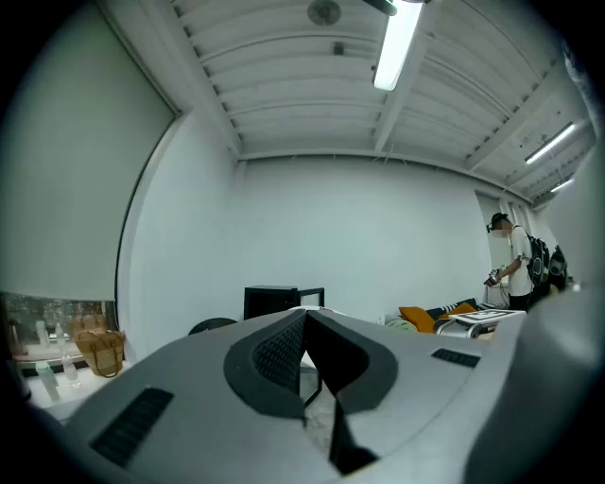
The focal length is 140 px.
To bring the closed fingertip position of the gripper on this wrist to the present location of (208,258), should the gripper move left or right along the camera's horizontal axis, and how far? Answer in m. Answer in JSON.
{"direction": "left", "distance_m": 1.023}

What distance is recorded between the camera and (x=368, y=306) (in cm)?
139.5

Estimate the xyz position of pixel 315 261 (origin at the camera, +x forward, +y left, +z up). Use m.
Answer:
(1.529, -0.115, -0.229)

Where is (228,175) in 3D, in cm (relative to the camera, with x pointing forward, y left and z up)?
(166.7, 101.1, 86.2)

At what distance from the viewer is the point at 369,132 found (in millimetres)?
1542

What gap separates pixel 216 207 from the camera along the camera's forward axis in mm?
1488

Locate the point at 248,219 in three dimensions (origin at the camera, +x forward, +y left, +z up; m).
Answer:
(1.669, 0.691, 0.251)

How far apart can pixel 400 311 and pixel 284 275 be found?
4.272 feet

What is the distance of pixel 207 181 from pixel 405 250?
2.376 metres

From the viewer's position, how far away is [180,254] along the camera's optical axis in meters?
0.975

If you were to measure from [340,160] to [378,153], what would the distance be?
538mm

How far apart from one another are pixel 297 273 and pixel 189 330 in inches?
46.55

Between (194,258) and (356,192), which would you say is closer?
(194,258)

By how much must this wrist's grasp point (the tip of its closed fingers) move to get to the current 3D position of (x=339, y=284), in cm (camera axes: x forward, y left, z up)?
(135.5, -36.8, -41.6)

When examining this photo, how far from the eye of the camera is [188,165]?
100.7cm

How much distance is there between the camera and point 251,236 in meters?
1.615

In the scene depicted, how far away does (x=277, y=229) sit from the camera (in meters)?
1.628

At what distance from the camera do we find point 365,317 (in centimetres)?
137.1

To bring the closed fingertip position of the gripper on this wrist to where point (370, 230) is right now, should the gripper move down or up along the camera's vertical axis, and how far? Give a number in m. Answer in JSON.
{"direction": "up", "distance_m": 0.172}

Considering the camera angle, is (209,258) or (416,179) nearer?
(209,258)

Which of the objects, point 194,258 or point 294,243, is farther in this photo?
point 294,243

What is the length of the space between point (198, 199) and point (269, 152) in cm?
111.4

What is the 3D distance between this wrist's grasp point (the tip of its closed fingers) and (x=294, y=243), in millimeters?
1477

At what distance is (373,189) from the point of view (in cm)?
170.5

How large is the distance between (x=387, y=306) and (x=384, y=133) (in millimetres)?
2019
